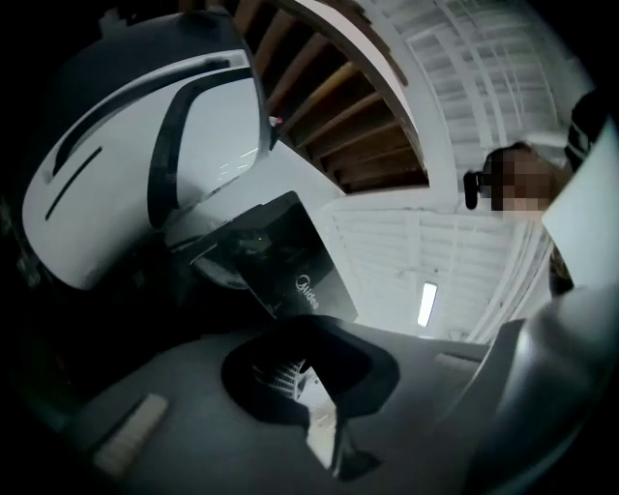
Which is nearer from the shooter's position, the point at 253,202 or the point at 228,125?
the point at 228,125

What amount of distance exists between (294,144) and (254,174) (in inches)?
25.82

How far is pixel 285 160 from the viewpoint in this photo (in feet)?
5.62

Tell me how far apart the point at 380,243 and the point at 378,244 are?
0.216 feet

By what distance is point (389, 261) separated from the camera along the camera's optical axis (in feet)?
8.99

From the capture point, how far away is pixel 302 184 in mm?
1935

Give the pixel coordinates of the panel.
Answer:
[289,267]

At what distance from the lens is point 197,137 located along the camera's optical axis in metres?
0.27

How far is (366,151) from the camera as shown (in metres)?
1.35

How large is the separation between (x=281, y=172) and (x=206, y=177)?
5.131 feet

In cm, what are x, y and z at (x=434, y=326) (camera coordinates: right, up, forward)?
(287.4, -180.1, 241.8)

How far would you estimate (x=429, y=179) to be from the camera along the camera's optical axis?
3.681 feet

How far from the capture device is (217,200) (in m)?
1.44

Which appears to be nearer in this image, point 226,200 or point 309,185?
point 226,200

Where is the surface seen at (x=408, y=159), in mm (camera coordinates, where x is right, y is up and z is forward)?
(1034, 888, 1178)

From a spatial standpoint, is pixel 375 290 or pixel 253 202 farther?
pixel 375 290

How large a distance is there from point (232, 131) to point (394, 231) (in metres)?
2.54

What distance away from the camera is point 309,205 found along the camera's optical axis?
2.10m
